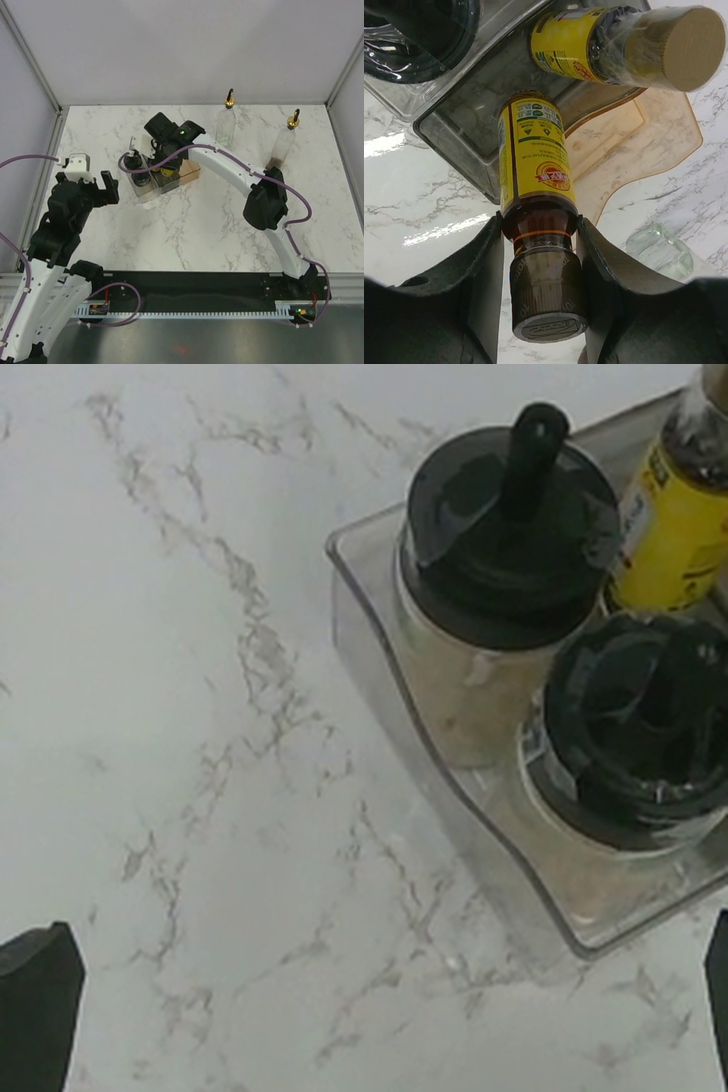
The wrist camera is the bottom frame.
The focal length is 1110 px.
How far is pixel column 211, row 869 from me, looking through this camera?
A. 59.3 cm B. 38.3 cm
B
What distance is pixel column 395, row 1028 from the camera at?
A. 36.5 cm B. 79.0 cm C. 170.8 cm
A
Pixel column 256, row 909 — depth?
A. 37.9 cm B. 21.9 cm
A
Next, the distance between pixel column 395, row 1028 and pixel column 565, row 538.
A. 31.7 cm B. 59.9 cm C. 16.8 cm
C
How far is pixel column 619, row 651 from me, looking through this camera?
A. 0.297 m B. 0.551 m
A
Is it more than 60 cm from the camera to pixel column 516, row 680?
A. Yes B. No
B
